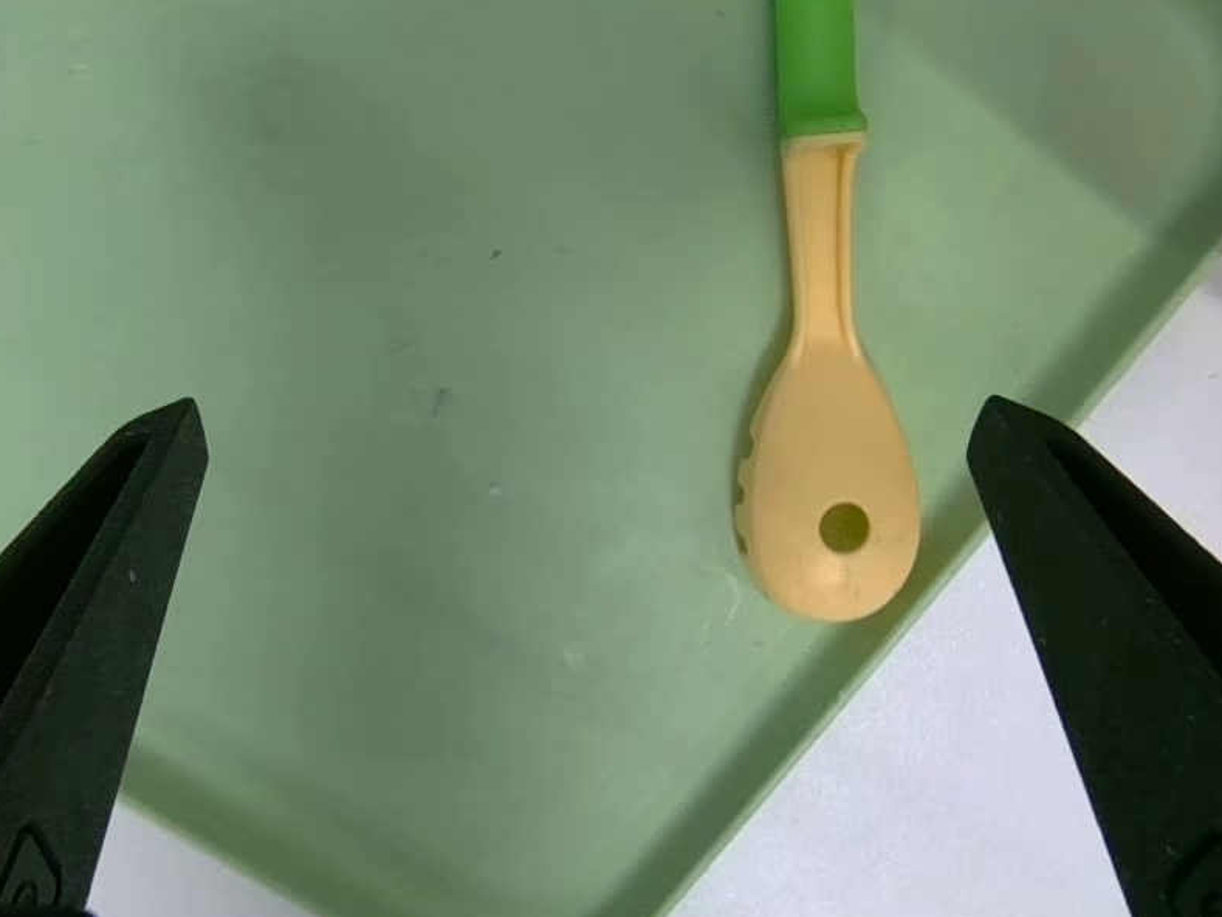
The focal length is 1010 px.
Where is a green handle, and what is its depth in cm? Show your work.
Location: (809, 70)
Endpoints: (775, 24), (853, 19)
Span in pixels = sqrt((853 - 775)^2 + (24 - 19)^2) = 78 px
Actual span ≈ 1.4 cm
Distance from the camera = focal length * actual span / span in pixels = 1010 * 1.4 / 78 = 18.1 cm
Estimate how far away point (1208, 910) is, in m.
0.075
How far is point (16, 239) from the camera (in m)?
0.206
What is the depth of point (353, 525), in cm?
22.0
